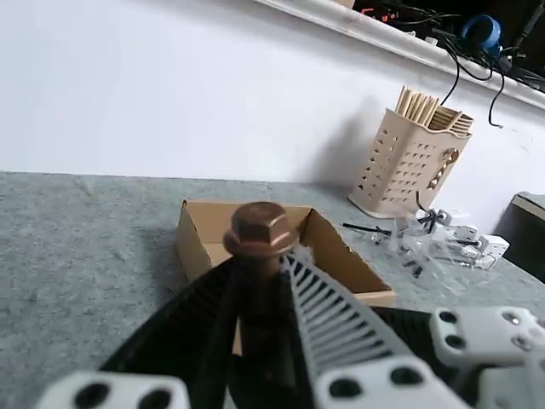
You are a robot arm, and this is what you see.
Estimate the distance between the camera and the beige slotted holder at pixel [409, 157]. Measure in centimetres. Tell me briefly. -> It's 67.1 cm away.
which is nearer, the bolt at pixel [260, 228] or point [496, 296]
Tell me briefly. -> The bolt at pixel [260, 228] is closer to the camera.
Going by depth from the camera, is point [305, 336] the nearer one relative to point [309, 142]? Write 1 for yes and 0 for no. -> 1
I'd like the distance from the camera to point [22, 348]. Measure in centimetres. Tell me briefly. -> 29.0 cm, roughly.
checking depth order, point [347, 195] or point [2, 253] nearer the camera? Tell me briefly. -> Point [2, 253] is closer to the camera.
